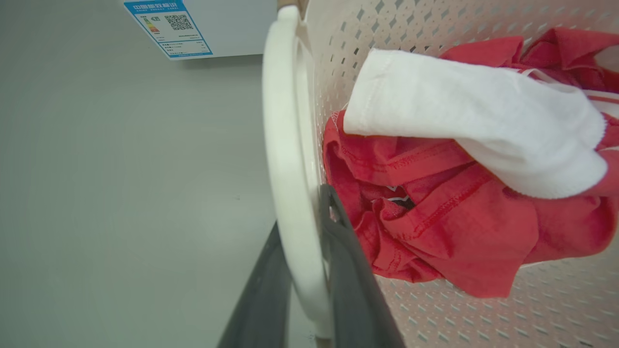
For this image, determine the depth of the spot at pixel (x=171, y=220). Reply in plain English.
That's 355 mm.

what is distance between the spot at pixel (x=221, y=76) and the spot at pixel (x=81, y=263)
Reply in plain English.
Just about 369 mm.

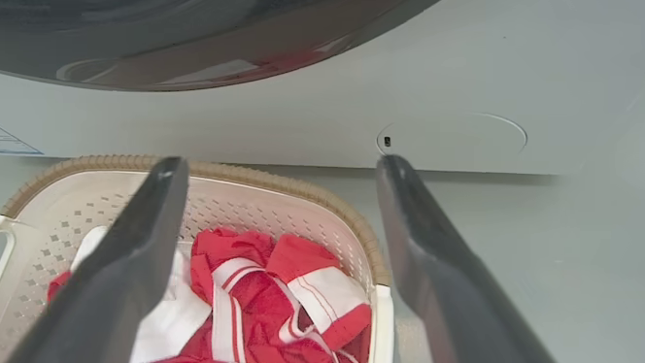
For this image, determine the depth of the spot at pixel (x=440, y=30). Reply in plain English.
That's 273 mm.

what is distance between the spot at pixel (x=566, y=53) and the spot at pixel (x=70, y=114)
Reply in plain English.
Just about 384 mm.

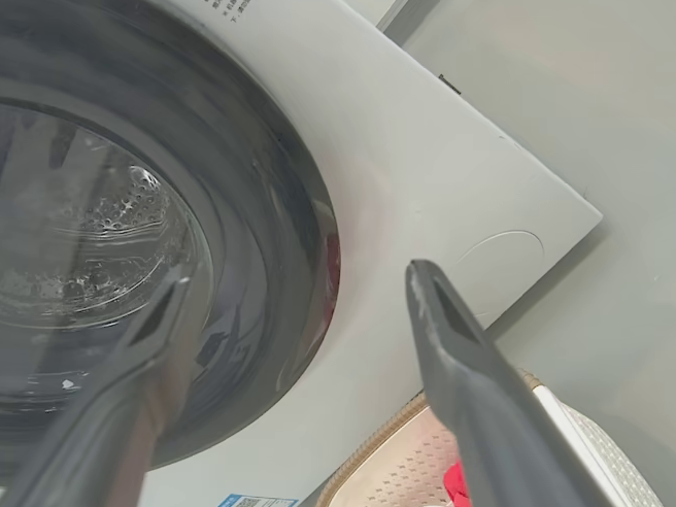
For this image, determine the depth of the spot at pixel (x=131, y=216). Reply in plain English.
That's 424 mm.

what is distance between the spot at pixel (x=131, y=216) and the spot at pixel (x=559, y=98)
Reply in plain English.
Just about 560 mm.

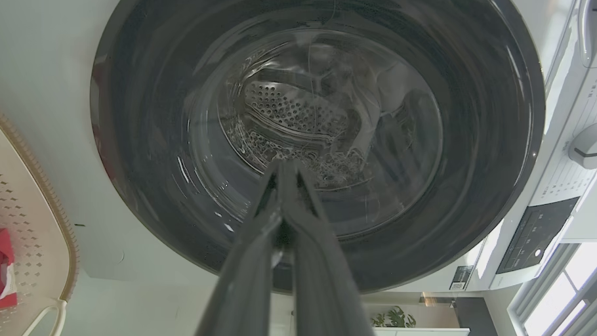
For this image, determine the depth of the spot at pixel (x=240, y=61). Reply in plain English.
That's 348 mm.

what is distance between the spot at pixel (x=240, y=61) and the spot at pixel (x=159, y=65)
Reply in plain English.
Just about 86 mm.

